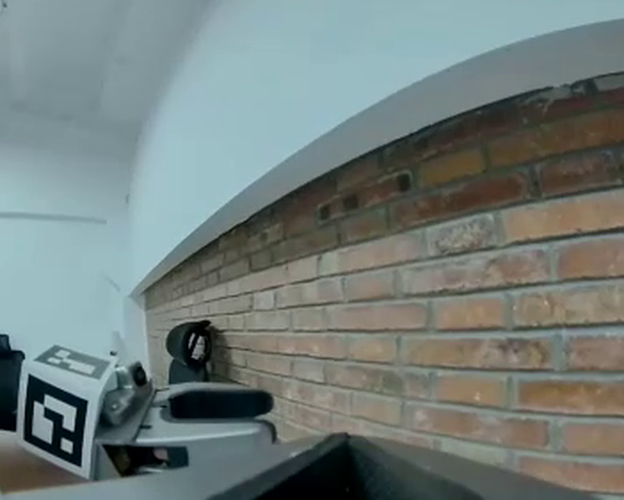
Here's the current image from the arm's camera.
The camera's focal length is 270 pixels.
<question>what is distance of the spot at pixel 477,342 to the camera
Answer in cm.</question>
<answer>31.2 centimeters.</answer>
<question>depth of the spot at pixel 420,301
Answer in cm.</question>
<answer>39.0 centimeters.</answer>
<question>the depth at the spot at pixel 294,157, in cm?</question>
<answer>46.3 centimeters.</answer>
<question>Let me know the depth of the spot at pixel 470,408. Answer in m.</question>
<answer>0.298 meters.</answer>
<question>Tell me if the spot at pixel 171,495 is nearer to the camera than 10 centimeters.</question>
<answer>Yes.</answer>
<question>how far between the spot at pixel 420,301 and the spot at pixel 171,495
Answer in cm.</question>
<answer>40.0 centimeters.</answer>
